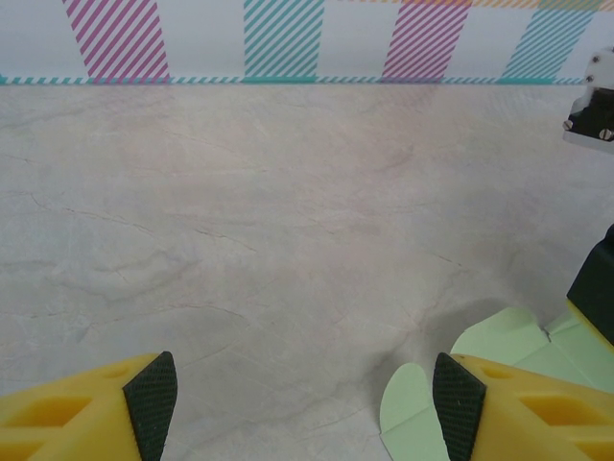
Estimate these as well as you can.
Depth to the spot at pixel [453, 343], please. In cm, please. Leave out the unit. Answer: 25.0
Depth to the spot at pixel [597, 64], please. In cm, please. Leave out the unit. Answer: 19.6
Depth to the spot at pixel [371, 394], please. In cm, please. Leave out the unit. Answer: 22.5
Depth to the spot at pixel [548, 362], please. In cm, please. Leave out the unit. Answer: 24.8
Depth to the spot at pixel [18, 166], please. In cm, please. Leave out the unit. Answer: 31.4
